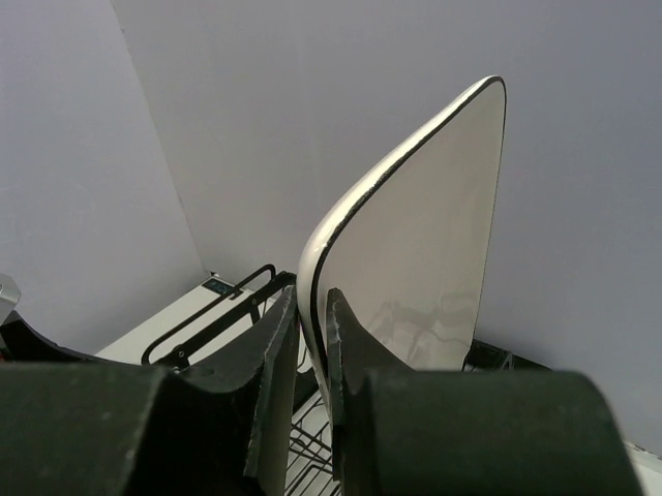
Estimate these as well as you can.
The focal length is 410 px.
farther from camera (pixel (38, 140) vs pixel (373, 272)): pixel (38, 140)
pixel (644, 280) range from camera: 423 millimeters
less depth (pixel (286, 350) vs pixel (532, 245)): pixel (286, 350)
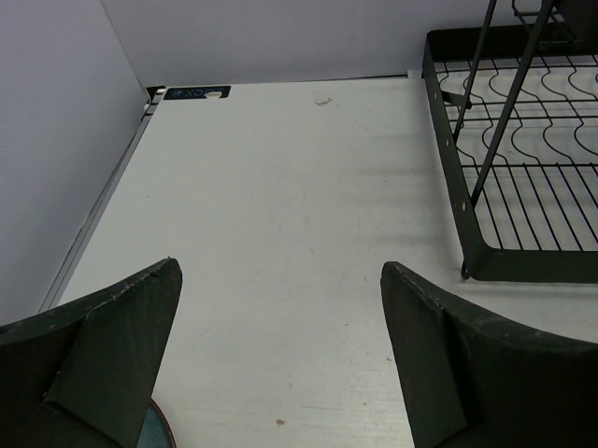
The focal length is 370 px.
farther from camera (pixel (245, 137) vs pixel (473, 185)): pixel (245, 137)
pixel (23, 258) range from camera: 410 millimeters
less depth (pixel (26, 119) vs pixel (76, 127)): pixel (26, 119)
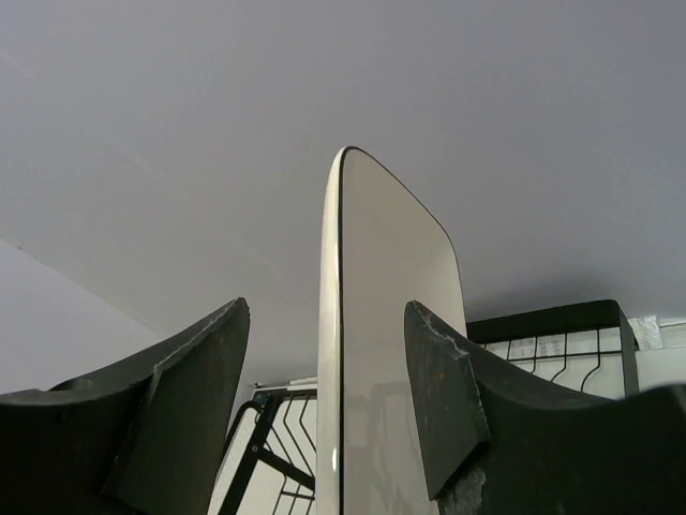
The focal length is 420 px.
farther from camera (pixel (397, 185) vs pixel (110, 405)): pixel (397, 185)
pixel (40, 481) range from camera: 53 millimeters
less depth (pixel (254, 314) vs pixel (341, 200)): pixel (341, 200)
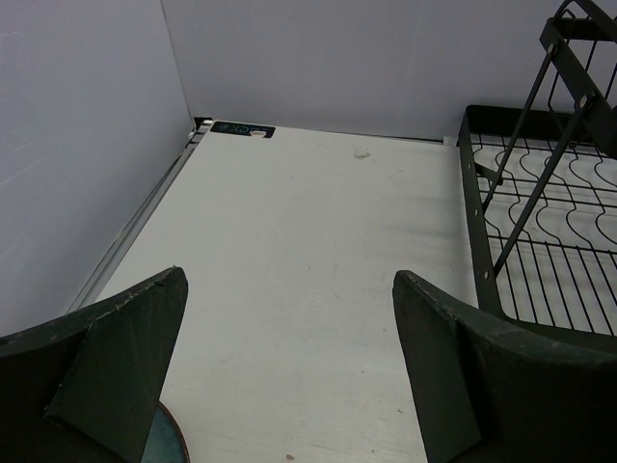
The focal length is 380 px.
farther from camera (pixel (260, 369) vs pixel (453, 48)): pixel (453, 48)
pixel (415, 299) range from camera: 120 millimeters
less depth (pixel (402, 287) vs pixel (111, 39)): pixel (402, 287)
